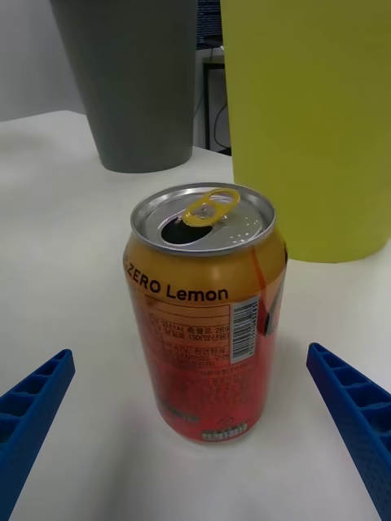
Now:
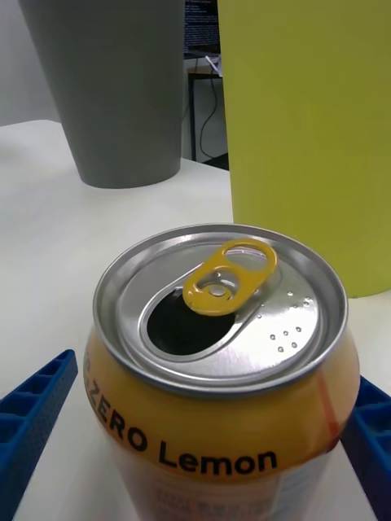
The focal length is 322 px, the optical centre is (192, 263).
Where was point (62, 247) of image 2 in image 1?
[89, 220]
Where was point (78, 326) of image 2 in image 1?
[105, 278]
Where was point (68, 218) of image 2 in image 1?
[92, 198]
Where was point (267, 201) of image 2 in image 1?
[259, 178]
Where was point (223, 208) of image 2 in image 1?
hidden
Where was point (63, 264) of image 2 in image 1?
[90, 234]
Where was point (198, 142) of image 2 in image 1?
[212, 132]
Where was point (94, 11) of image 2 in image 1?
[118, 17]
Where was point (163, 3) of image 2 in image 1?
[177, 8]
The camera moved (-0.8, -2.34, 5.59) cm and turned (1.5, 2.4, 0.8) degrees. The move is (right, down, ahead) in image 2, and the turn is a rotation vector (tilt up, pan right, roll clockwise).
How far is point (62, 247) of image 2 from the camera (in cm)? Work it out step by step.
In image 1: (89, 220)
Lens distortion: small
Corrected for the turn = (89, 220) rotated by (-1.5, -2.4, -0.8) degrees = (74, 230)
Disparity in y = 230 - 247 = -17 px
Pixels from centre = 230 - 263 = -33 px
Depth = (focal length * move down - pixels from centre * move ahead) / disparity = (322 * (-2.34) - (-33) * 5.59) / (-17) = (-753.48 - (-184.47)) / (-17) = -569.01 / (-17) = 33.5 cm
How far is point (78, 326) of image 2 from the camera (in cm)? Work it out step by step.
In image 1: (105, 278)
Lens distortion: small
Corrected for the turn = (105, 278) rotated by (-1.5, -2.4, -0.8) degrees = (90, 288)
Disparity in y = 288 - 326 = -38 px
Pixels from centre = 288 - 263 = 25 px
Depth = (focal length * move down - pixels from centre * move ahead) / disparity = (322 * (-2.34) - 25 * 5.59) / (-38) = (-753.48 - 139.75) / (-38) = -893.23 / (-38) = 23.5 cm
